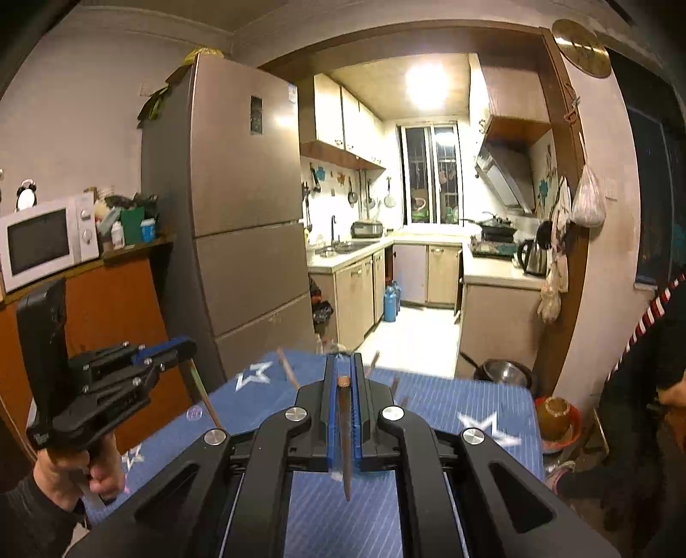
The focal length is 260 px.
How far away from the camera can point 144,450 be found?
0.377 meters

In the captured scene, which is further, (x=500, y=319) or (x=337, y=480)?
(x=500, y=319)

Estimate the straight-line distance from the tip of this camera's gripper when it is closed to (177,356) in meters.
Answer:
0.149

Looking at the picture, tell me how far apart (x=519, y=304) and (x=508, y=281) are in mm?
148

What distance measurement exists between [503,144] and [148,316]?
2.334 m

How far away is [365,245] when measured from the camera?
2.470 metres

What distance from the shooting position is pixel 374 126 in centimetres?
260.7

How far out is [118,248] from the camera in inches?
25.58

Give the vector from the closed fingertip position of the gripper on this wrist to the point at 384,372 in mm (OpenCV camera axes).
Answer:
(113, 177, 546)

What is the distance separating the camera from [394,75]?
163.9cm

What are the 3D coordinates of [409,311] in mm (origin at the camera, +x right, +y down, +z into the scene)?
(761, 220, 2923)

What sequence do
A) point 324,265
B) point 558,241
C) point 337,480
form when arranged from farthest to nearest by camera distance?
1. point 324,265
2. point 558,241
3. point 337,480

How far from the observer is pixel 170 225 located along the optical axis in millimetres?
824

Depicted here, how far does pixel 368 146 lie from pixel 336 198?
0.676 m

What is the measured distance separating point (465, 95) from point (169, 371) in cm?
311.0

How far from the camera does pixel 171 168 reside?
0.742m

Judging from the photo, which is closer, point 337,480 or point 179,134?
point 337,480

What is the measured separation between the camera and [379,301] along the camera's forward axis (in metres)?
2.559

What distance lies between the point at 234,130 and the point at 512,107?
4.403 ft

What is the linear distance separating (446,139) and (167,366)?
353.3 centimetres

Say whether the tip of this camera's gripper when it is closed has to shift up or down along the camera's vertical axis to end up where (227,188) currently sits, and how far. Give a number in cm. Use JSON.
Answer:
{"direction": "up", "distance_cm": 39.3}

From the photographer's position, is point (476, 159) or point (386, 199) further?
point (386, 199)

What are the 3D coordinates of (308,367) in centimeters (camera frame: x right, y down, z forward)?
(-9.5, 21.3, 72.8)

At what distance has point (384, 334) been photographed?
2.454 meters

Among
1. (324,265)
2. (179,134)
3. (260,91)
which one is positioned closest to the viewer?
(179,134)

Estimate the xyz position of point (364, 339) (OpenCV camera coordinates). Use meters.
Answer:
(0.206, 0.426, 2.373)

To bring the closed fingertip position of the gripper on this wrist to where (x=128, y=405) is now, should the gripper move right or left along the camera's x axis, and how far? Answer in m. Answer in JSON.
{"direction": "left", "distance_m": 0.142}
